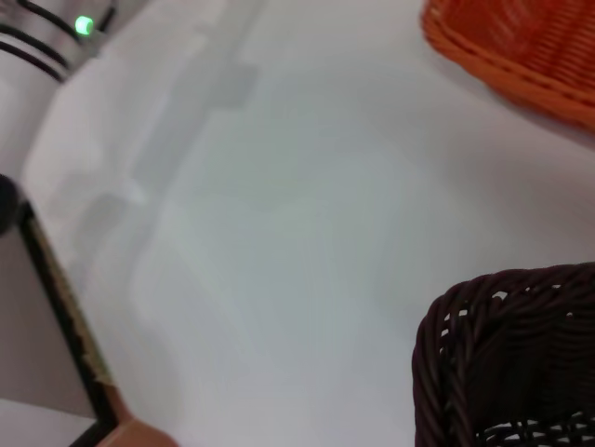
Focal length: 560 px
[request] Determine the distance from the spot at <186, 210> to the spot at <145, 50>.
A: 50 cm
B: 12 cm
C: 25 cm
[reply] C
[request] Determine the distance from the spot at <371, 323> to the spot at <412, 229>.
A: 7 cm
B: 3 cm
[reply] A
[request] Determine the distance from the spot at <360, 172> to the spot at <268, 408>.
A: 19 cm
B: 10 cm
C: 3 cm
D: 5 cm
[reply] A
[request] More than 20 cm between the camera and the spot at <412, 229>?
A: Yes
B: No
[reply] A
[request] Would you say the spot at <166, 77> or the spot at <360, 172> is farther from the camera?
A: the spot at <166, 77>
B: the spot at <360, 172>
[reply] A
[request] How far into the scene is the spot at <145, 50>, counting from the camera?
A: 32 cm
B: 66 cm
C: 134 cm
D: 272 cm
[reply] B
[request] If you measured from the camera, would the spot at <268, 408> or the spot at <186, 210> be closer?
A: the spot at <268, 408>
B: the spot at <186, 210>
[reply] A
